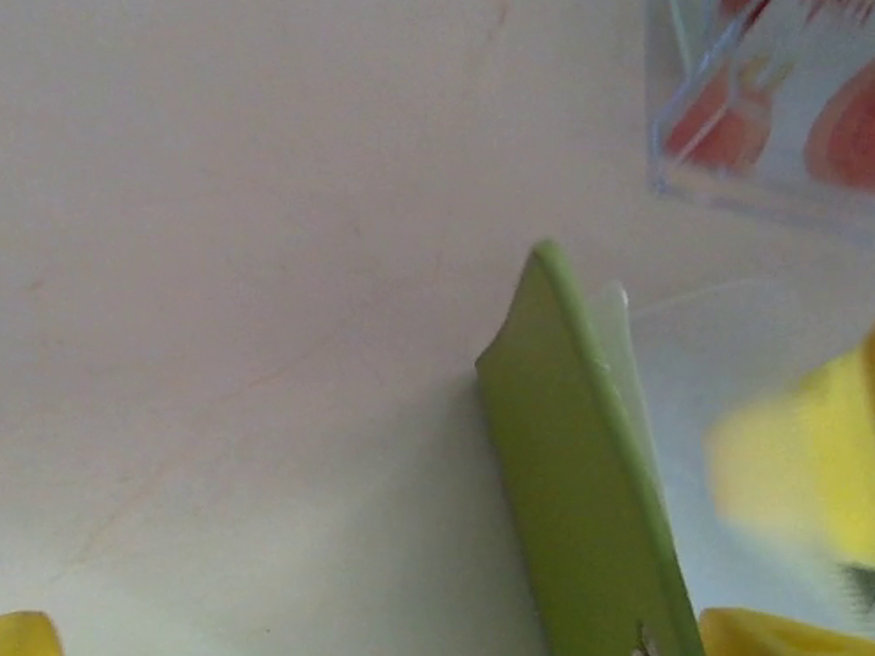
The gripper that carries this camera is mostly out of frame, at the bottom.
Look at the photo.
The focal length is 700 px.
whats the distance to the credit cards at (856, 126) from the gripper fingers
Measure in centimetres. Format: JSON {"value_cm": 18.7}
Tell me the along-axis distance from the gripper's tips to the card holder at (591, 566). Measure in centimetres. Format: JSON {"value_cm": 1.6}
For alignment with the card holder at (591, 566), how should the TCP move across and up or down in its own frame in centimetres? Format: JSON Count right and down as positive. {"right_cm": 3.4, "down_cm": 0.0}
